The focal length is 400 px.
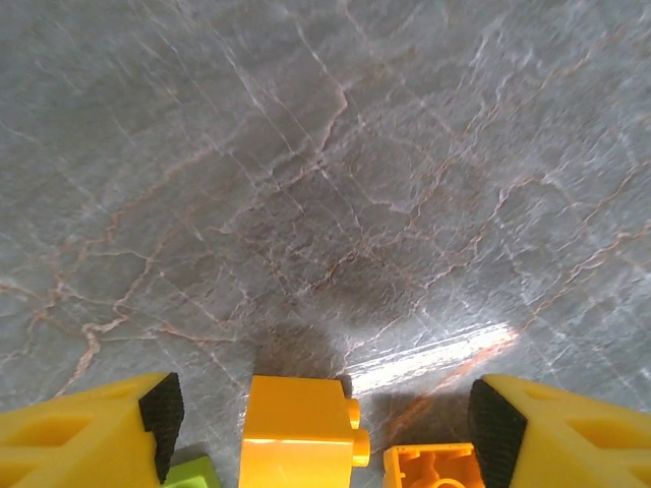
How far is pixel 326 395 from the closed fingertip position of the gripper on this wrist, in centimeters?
2.9

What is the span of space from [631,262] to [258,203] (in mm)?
125

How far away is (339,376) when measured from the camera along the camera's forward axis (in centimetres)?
13.2

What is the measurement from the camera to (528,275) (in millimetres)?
131

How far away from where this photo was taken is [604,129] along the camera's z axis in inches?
4.91

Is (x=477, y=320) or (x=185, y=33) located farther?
(x=477, y=320)

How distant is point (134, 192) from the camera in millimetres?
117

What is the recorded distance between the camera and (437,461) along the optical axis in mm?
123

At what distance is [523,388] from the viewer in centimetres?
8.1

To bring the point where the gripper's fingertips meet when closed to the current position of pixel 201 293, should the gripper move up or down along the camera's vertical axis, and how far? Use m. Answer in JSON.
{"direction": "up", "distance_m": 0.020}

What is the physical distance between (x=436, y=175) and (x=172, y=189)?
0.263 feet

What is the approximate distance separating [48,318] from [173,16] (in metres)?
0.097

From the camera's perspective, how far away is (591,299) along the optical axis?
0.440 feet

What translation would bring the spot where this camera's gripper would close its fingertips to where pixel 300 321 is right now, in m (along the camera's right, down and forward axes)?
(-0.008, -0.010, 0.034)

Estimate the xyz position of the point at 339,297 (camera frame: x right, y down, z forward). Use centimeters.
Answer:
(0.6, 1.7, 12.8)

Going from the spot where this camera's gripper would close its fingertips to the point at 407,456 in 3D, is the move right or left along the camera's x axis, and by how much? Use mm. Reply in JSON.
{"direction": "right", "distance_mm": 26}

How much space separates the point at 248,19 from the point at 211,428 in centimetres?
12.7

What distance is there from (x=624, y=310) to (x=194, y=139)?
0.152 m

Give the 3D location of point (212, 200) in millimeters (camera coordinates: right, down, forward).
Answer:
(-32, -13, 119)

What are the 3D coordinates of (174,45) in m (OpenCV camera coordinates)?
(-0.041, -0.056, 0.112)

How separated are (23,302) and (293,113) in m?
0.100

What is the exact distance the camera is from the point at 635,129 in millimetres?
125

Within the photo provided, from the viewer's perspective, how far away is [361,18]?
114 mm
